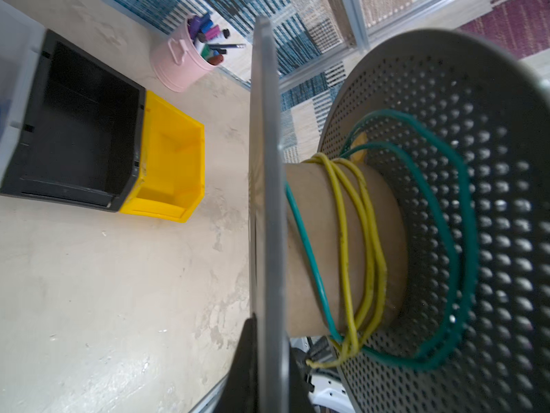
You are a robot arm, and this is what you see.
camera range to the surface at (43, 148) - 294mm.
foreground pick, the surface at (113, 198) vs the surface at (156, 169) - The surface at (113, 198).
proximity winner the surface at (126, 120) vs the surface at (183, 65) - The surface at (126, 120).
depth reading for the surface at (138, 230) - 389mm.
